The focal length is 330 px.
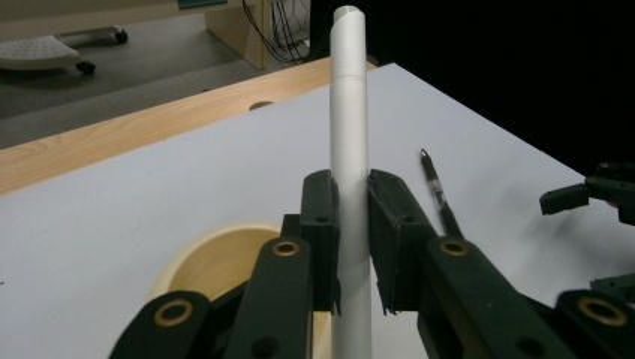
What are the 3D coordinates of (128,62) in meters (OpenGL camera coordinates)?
(-0.929, 0.577, -1.579)

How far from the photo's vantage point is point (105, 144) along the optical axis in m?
0.38

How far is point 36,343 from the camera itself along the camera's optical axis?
8.54 inches

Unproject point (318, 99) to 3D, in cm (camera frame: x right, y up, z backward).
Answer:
(0.0, 11.3, -45.8)

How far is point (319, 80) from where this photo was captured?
53.5cm

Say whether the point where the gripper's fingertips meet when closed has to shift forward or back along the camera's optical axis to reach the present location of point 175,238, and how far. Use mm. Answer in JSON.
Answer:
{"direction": "forward", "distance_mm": 170}

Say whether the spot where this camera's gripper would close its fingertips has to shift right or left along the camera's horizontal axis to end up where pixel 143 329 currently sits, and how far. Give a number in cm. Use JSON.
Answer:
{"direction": "left", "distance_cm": 3.8}

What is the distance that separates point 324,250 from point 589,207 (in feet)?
1.41

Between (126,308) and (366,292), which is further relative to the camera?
(126,308)

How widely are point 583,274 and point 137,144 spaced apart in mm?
492

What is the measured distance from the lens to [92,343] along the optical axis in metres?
0.22

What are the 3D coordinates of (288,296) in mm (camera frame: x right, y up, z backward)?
(-5, -20, -55)

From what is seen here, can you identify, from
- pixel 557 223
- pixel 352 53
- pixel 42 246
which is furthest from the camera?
pixel 557 223

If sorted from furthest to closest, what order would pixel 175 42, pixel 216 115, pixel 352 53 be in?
pixel 175 42 → pixel 216 115 → pixel 352 53

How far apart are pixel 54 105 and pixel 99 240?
1.39 meters

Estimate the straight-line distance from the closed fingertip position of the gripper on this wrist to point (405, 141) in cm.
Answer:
32.6

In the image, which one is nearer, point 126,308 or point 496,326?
point 496,326

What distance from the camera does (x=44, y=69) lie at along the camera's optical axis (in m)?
1.45

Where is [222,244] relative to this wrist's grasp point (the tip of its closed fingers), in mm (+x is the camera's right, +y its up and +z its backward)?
(-64, -29, -71)

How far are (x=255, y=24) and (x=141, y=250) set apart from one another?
1.49 m

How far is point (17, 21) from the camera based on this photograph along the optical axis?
100.5cm

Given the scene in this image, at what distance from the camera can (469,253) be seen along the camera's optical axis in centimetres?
6.5

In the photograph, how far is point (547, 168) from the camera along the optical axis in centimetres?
41.3

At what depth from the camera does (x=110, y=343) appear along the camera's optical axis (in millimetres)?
222

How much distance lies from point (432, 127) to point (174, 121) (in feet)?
1.13

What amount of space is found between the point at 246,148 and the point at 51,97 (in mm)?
1421

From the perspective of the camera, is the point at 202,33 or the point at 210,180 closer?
the point at 210,180
